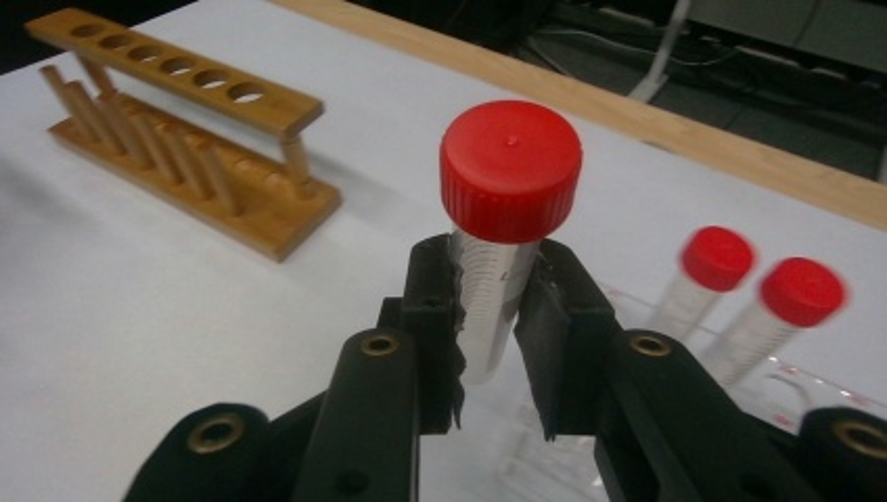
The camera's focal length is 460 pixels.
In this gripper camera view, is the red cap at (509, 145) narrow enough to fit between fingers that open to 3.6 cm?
yes
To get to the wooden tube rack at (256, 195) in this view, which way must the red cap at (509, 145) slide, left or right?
left
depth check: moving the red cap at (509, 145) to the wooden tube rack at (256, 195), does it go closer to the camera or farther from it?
farther
